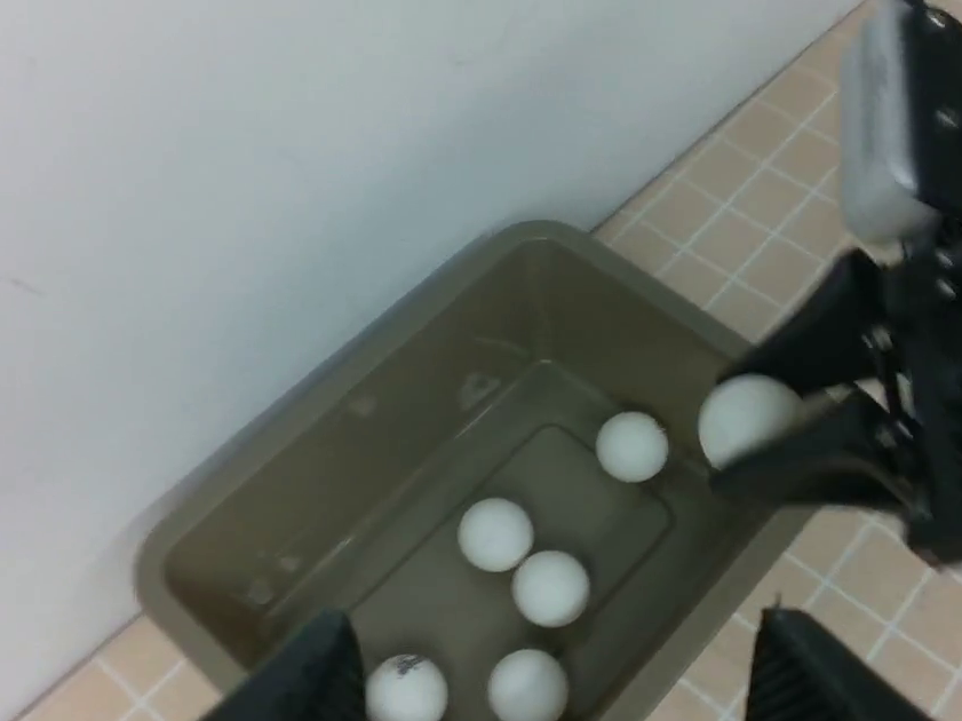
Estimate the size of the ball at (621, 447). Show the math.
True span ≈ 4.0 cm
Edges: (596, 447), (668, 447)
Apparent span = 668 - 596 = 72 px
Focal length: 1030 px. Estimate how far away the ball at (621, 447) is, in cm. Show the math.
Depth = focal length · true span / apparent span = 1030 · 4.0 / 72 = 57.2 cm
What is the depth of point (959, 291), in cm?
30.1
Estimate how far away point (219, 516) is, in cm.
49.3
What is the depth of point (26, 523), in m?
0.452
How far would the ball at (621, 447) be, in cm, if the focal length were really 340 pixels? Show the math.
Depth = focal length · true span / apparent span = 340 · 4.0 / 72 = 18.9 cm
